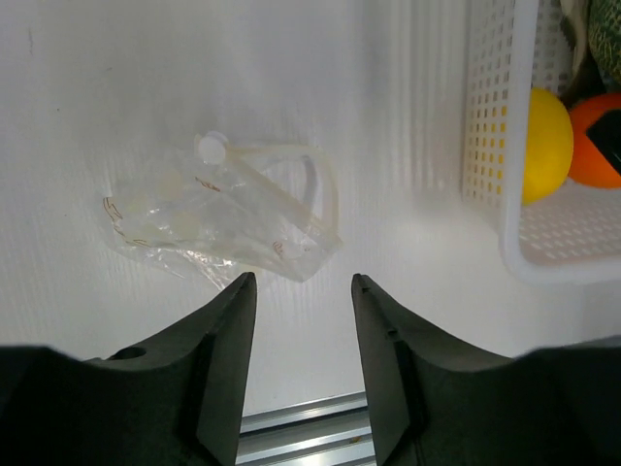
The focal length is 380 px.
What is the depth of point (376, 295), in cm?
11.9
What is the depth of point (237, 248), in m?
0.309
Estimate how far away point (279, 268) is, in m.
0.322
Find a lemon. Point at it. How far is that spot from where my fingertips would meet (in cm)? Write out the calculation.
Where the fingertips would meet: pixel (307, 285), depth ≈ 14.9 cm
Lemon: pixel (550, 133), depth ≈ 27.6 cm
Ahead = object depth - fingertip depth = 27.6 - 14.9 = 12.7 cm
Right of the fingertips ≈ 17.8 cm
Down from the fingertips ≈ -9.5 cm
Straight-line distance = √(ahead² + right² + down²) = √(12.7² + 17.8² + (-9.5)²) = 23.8 cm
